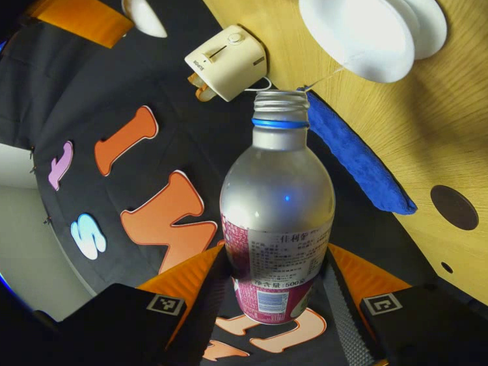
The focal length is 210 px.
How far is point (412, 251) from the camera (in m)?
0.431
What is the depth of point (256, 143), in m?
0.095
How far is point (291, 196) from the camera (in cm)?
8.4
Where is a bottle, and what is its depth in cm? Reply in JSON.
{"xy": [278, 192], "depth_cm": 8.4}
